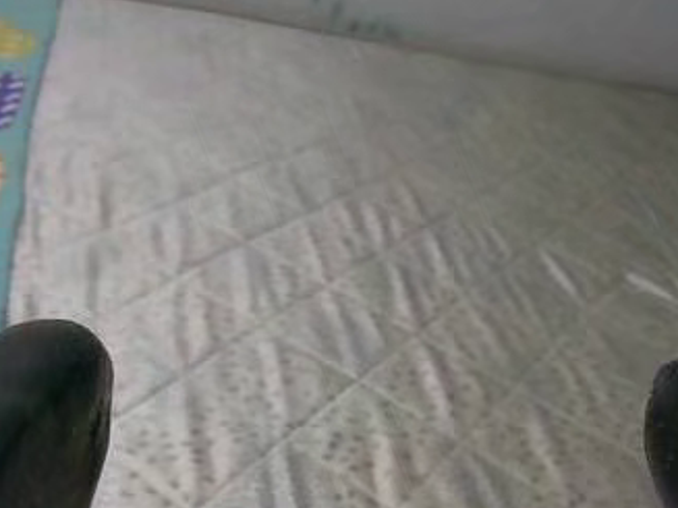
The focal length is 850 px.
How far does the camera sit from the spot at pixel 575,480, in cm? ~64 cm
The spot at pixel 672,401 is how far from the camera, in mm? ~96 mm
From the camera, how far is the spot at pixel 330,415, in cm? ~64 cm
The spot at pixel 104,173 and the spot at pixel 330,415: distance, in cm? ~38 cm
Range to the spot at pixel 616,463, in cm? ~67 cm
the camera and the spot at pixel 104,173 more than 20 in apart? yes
